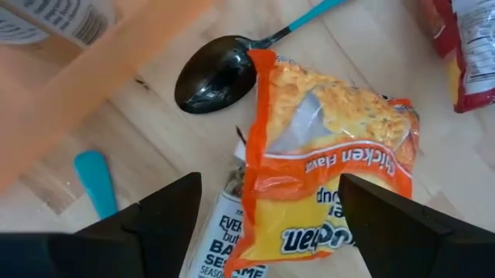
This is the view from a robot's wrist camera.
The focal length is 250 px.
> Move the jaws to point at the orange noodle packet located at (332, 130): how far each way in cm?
Right 3.5 cm; up 1.3 cm.
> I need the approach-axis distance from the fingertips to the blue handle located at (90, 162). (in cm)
5.7 cm.
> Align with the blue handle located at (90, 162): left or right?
Left.
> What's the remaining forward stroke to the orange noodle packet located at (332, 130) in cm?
3.2 cm.
